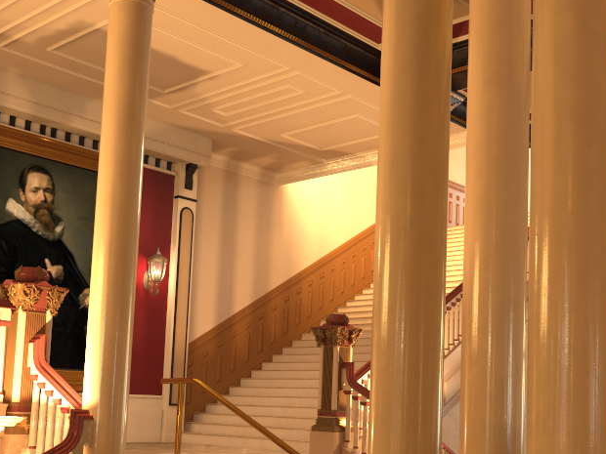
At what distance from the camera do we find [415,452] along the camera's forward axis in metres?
3.83

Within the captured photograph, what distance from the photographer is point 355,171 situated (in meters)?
17.4

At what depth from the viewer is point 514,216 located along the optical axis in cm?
470

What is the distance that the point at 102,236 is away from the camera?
661cm

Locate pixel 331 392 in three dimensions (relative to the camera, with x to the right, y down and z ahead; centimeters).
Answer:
(39, 203, 1029)

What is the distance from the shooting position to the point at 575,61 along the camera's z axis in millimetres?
3630

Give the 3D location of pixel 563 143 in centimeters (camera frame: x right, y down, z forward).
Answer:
(107, -34, 358)

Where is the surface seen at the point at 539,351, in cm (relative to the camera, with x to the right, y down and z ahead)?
(98, 51, 346)

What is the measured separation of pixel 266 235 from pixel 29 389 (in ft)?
27.2

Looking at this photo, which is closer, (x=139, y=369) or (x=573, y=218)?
(x=573, y=218)

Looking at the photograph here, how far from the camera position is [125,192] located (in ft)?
21.9

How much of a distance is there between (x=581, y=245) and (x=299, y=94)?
8513 mm

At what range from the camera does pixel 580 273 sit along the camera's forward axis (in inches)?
135

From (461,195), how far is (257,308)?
7.44 metres

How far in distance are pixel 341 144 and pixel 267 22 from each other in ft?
16.9

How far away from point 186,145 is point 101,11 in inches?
157

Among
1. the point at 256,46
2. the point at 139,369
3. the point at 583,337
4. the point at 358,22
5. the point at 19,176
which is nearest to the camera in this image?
the point at 583,337

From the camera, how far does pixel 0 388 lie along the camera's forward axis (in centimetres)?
712

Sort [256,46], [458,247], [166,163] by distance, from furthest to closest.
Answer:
[458,247], [166,163], [256,46]

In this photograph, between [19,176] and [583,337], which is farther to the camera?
[19,176]

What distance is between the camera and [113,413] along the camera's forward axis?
6343 millimetres

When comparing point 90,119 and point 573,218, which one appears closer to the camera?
point 573,218

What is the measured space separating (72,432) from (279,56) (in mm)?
5735
